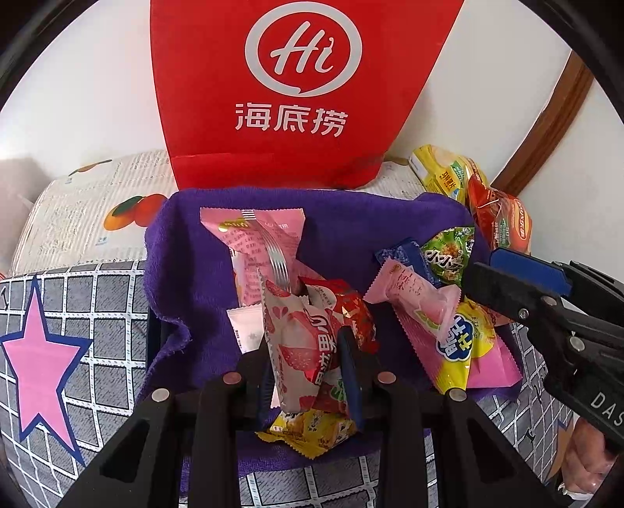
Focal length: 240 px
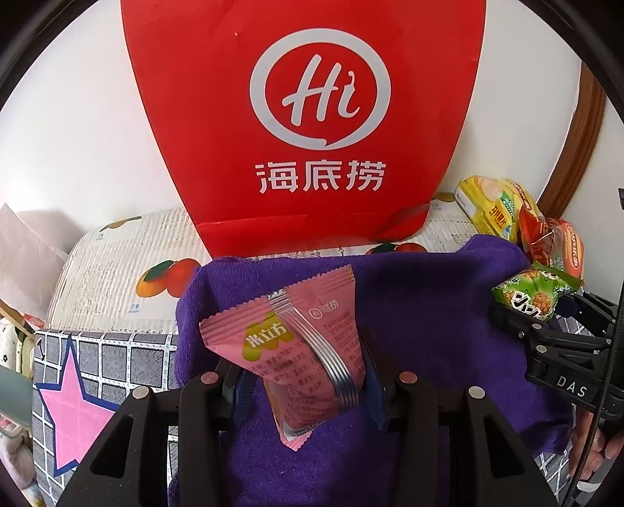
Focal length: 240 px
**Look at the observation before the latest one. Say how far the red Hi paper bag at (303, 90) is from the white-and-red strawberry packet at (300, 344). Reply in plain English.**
Measured point to point, the red Hi paper bag at (303, 90) and the white-and-red strawberry packet at (300, 344) are 18.0 cm apart.

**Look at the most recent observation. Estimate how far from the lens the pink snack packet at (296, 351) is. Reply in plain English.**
From where the picture was taken, the pink snack packet at (296, 351) is about 8.3 cm away.

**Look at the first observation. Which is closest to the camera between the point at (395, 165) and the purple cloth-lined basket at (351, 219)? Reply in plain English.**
Out of the point at (395, 165) and the purple cloth-lined basket at (351, 219), closest to the camera is the purple cloth-lined basket at (351, 219).

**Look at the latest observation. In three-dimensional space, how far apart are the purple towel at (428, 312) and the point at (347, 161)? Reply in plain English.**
The Euclidean distance from the purple towel at (428, 312) to the point at (347, 161) measures 14.3 cm.

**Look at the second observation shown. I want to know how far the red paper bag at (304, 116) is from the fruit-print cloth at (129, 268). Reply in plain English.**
The red paper bag at (304, 116) and the fruit-print cloth at (129, 268) are 25.5 cm apart.

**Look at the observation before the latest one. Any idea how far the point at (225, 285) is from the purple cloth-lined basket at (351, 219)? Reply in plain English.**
The point at (225, 285) and the purple cloth-lined basket at (351, 219) sit about 13.2 cm from each other.

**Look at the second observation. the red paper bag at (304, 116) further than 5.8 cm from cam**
yes

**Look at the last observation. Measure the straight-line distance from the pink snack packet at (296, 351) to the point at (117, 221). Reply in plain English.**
The point at (117, 221) lies at a distance from the pink snack packet at (296, 351) of about 37.0 cm.

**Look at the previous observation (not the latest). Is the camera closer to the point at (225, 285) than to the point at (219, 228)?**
no

